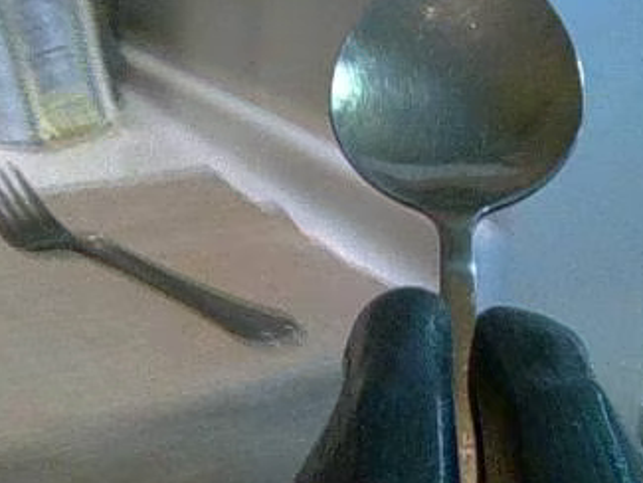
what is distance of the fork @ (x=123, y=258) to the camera approx. 330 mm
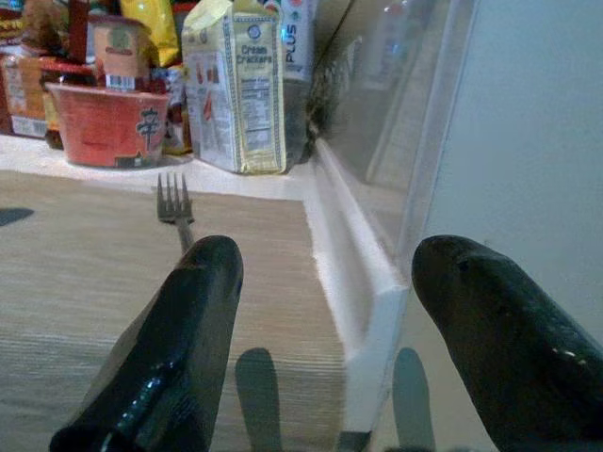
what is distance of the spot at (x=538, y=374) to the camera approx. 60 mm
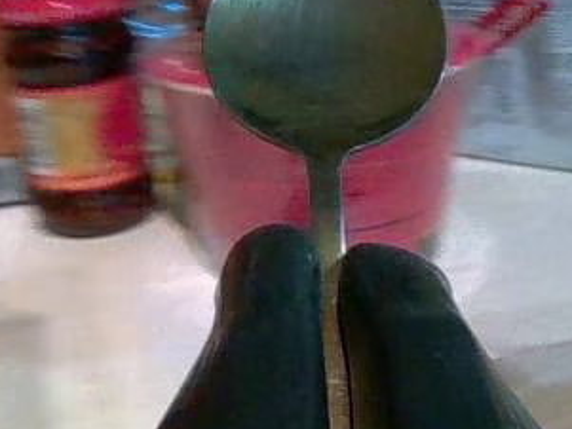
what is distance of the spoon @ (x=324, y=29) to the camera approx. 134 mm
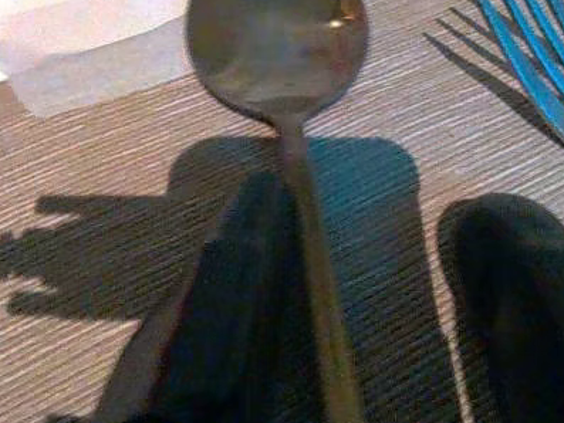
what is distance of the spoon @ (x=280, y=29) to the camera approx. 127 mm
